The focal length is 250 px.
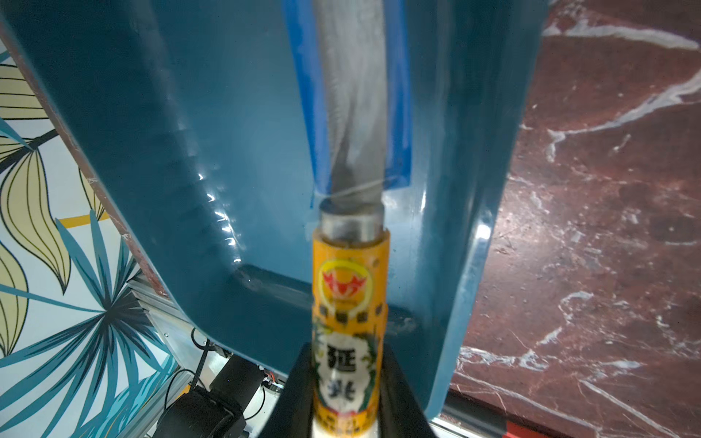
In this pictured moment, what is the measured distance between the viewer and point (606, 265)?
14.3 cm

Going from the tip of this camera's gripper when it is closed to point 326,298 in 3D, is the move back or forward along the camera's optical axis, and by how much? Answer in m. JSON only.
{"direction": "back", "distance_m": 0.030}

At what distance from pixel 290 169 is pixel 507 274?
17.2 centimetres

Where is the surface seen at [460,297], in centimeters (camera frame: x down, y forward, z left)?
(3.2, 10.3, -4.8)

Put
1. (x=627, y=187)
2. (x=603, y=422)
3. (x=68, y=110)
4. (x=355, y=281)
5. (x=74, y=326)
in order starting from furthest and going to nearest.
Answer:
(x=74, y=326) > (x=603, y=422) > (x=68, y=110) > (x=627, y=187) > (x=355, y=281)

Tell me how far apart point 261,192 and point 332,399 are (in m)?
0.18

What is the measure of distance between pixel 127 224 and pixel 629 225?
328 mm

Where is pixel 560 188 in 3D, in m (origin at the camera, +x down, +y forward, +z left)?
(-0.014, 0.133, -0.117)

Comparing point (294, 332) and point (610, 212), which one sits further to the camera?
point (294, 332)

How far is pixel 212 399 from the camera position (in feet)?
1.10

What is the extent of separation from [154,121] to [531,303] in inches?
12.32

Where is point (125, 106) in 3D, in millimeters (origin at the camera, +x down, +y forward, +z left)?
(-74, 180, 161)

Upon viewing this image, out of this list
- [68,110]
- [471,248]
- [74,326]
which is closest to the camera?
[471,248]

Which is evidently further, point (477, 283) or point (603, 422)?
point (603, 422)

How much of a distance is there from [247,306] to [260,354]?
0.175 feet

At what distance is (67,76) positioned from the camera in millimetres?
152

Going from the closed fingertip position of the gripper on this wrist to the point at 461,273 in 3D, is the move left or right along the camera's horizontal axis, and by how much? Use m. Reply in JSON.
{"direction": "right", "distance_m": 0.046}

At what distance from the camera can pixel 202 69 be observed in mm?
180

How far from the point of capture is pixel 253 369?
0.38m

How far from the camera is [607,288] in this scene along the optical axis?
149 mm

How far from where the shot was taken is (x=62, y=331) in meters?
0.42

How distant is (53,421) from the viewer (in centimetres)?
43.1

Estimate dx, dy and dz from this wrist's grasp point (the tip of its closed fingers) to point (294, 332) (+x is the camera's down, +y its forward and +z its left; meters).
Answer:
(0.057, 0.148, 0.050)

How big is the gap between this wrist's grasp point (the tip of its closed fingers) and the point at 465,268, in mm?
56

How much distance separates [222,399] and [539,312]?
392 millimetres

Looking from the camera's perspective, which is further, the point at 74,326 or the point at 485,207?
the point at 74,326

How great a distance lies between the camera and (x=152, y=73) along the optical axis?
0.19 meters
